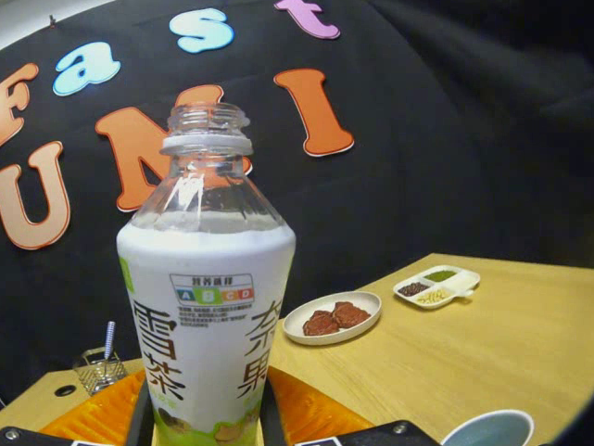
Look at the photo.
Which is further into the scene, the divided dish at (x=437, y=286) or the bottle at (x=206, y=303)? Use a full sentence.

In terms of distance to the camera, between the divided dish at (x=437, y=286) and the bottle at (x=206, y=303) the larger belongs to the divided dish.

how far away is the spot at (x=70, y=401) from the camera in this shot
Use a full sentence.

Measured from the camera, the spot at (x=70, y=401) is 350 mm away.

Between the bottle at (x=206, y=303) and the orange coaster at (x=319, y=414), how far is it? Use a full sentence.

The straight-line distance between the orange coaster at (x=319, y=414) and the bottle at (x=206, y=303) is 71 mm.

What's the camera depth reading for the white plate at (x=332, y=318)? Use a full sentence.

The white plate at (x=332, y=318) is at a depth of 538 mm.

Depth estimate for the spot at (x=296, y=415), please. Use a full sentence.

The camera sees the spot at (x=296, y=415) at a depth of 93 mm.

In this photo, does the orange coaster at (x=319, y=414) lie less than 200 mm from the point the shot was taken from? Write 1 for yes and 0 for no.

1

